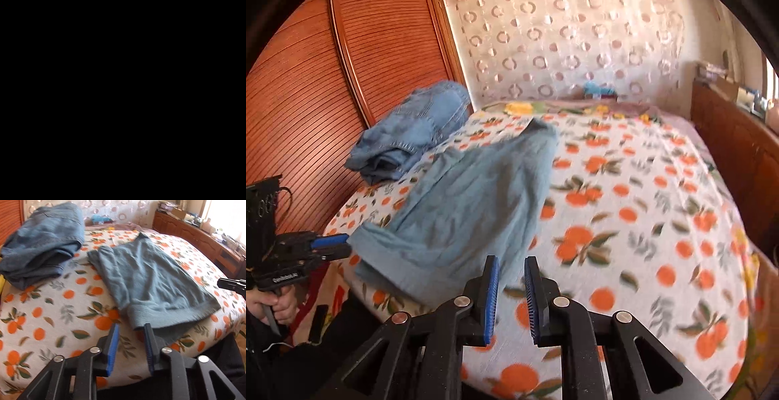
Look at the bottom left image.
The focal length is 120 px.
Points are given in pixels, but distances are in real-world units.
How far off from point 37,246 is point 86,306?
0.433 ft

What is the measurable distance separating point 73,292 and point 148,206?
7.781 feet

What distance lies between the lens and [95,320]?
6.70 inches

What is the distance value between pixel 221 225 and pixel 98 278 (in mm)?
2125

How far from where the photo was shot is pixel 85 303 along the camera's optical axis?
188 mm

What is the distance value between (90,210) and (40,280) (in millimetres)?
2008

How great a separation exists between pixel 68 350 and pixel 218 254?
5.342ft

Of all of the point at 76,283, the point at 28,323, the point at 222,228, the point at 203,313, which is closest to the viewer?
the point at 28,323

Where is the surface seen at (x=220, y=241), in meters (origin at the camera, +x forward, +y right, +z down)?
(1.068, 1.242, -0.759)

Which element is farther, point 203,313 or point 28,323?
point 203,313

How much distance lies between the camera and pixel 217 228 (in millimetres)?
1147

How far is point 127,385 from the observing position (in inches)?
4.86

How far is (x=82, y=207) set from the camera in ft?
4.803

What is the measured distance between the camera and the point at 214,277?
1.025 feet

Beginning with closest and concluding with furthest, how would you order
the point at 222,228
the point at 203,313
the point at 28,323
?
1. the point at 28,323
2. the point at 203,313
3. the point at 222,228

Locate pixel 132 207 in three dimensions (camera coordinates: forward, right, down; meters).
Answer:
(1.703, 0.137, -1.622)

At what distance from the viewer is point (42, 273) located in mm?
187

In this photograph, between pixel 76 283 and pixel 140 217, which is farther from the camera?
pixel 140 217

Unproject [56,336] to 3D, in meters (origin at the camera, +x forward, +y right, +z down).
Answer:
(0.144, -0.092, 0.049)

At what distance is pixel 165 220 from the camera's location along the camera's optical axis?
5.598 feet

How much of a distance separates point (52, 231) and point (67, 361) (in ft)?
0.717

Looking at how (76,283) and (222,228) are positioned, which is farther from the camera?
(222,228)

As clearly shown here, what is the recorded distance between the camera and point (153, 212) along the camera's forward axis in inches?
73.00
